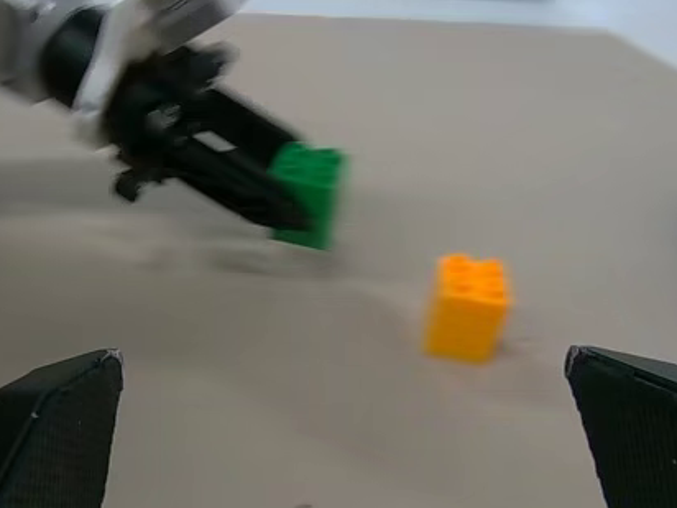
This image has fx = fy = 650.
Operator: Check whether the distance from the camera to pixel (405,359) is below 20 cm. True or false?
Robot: False.
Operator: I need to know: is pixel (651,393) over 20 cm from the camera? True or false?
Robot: False.
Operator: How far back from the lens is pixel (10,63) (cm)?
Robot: Roughly 29.3 cm.
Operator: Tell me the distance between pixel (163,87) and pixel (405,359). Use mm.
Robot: approx 165 mm
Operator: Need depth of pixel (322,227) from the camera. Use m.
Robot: Maybe 0.343 m.
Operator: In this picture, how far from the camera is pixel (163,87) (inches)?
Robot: Estimated at 11.6 in.
